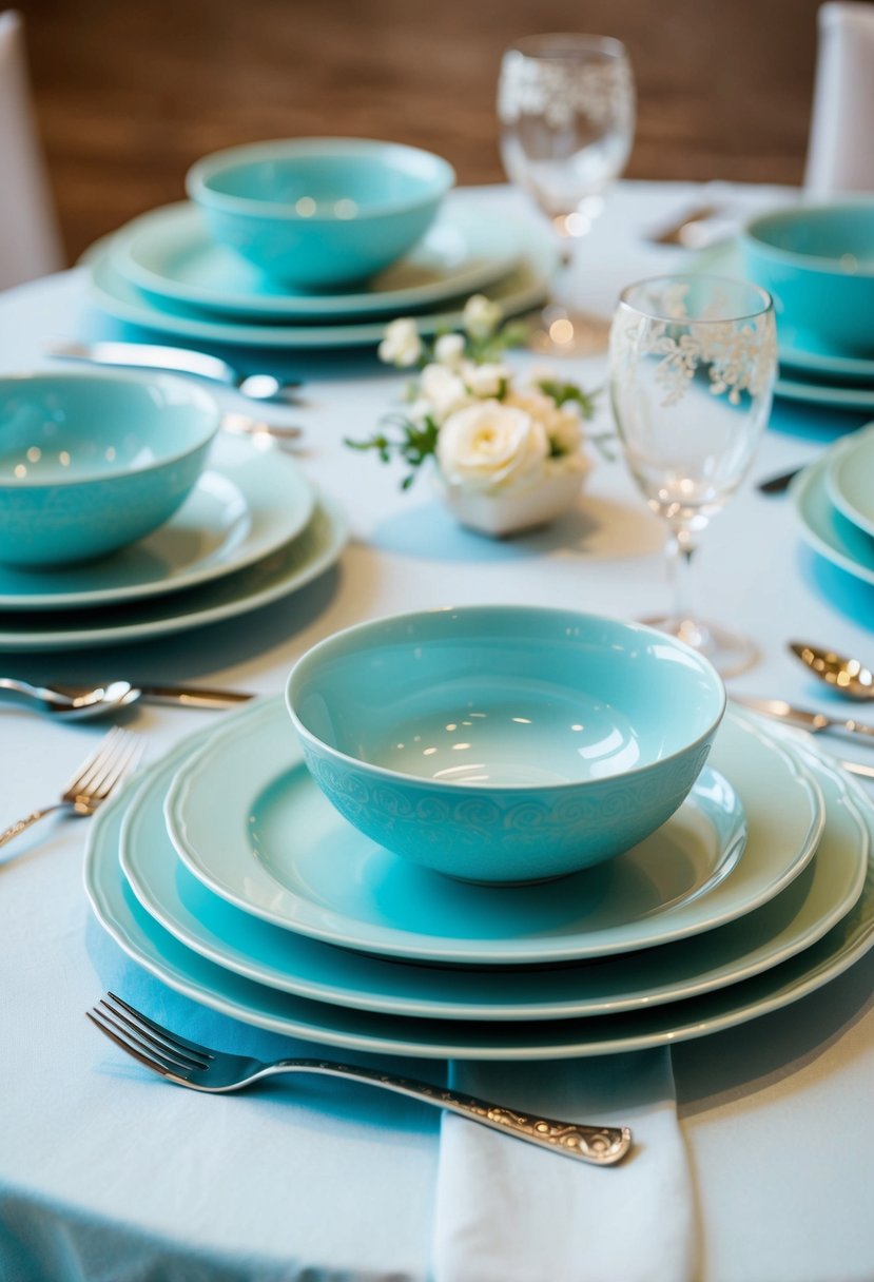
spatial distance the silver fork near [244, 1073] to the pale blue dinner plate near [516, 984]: 9.6 cm
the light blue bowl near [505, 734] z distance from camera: 87.2 cm
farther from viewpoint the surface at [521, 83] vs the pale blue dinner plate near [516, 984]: the surface at [521, 83]
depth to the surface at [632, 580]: 108.6 cm
